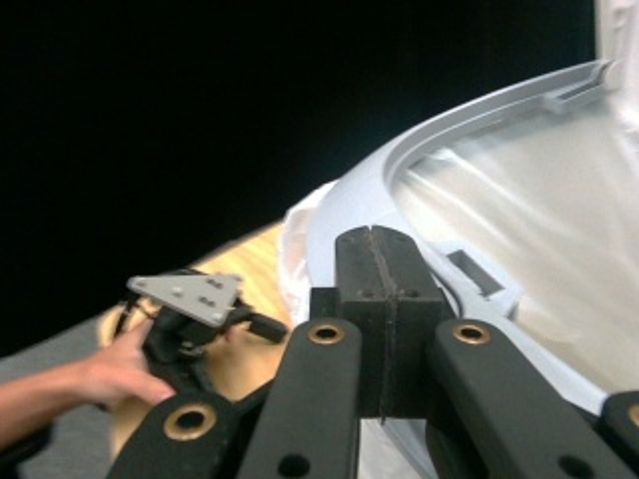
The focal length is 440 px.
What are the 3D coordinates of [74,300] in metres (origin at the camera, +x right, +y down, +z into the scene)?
(-0.715, 0.178, 1.286)

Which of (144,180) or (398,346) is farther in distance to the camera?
(144,180)

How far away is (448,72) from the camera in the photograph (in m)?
1.476

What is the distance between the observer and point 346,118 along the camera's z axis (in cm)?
135.0

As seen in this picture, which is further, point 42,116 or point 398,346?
point 42,116

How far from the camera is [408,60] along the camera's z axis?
1.337 meters

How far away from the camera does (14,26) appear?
2.992ft

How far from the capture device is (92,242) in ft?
3.983

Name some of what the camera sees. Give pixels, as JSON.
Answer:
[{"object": "thin clear bag", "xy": [608, 230]}]

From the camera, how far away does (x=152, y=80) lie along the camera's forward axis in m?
1.066

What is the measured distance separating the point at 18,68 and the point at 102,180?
0.986 ft

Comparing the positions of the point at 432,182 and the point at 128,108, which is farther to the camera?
the point at 128,108

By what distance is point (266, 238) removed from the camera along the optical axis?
0.618 m

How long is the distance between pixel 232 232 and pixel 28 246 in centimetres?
53.9

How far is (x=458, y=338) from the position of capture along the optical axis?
7.0 cm

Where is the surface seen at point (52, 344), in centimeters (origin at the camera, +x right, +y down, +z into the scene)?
(-82.5, 32.5, 136.2)

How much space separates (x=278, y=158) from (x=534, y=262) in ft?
3.831

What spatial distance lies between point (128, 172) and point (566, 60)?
4.063 feet
